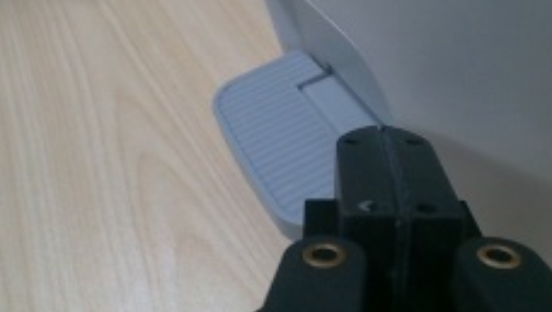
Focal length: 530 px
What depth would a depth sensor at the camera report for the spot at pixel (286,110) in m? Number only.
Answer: 0.163
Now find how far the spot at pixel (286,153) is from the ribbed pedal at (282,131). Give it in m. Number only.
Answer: 0.011
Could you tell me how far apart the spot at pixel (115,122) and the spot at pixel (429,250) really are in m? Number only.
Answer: 0.174
